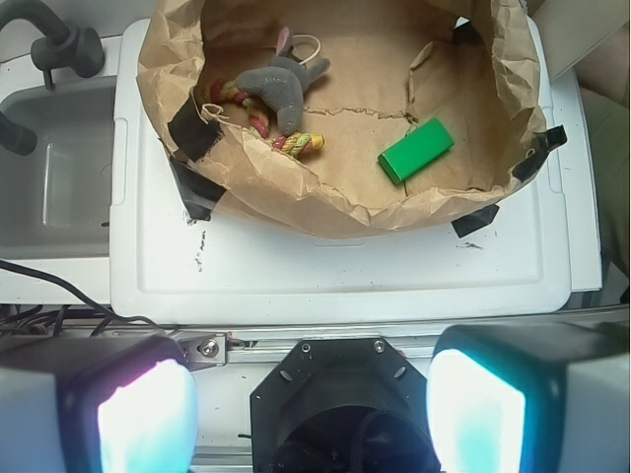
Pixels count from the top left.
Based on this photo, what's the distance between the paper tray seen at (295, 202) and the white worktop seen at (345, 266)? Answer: 125 millimetres
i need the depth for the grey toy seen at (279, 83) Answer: 245 millimetres
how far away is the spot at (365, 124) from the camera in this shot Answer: 289 millimetres
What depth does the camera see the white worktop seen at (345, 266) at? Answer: 279 millimetres
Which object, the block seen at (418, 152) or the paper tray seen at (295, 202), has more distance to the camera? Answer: the block
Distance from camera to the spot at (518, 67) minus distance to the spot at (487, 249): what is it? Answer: -92 millimetres
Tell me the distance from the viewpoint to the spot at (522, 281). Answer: 275 millimetres
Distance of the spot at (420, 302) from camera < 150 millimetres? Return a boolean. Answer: false
